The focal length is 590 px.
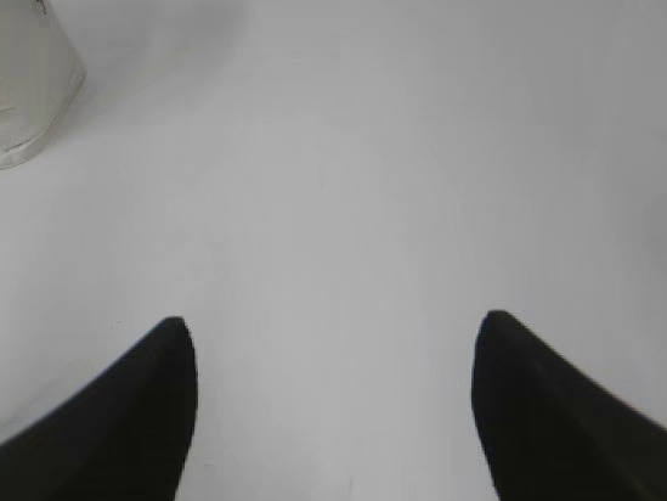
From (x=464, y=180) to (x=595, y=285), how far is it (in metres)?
0.102

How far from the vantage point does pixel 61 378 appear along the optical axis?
327mm

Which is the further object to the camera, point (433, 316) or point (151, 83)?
point (151, 83)

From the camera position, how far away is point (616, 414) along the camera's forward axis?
0.082 meters

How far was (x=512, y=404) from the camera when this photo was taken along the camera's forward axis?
3.92 inches

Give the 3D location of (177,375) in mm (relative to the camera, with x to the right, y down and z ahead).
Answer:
(-28, 22, 108)

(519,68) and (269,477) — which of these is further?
(519,68)

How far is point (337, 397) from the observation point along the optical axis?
0.310 meters

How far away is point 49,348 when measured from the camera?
338 millimetres

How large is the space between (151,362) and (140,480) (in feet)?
0.058

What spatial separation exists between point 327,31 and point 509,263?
9.78 inches

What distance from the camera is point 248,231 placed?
0.372m

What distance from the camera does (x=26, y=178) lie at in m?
0.410

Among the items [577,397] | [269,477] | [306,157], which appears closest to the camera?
[577,397]

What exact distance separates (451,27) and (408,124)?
11.1cm

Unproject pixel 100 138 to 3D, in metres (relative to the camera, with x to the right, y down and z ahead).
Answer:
(-0.165, -0.080, 0.426)

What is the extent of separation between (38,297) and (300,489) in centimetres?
19.3

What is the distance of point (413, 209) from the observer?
0.372 meters

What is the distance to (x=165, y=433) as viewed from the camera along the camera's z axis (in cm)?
10.2

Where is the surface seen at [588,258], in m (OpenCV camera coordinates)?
(0.147, 0.005, 0.344)

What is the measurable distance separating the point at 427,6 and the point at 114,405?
46.7cm

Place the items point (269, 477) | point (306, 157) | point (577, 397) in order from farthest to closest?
point (306, 157) → point (269, 477) → point (577, 397)
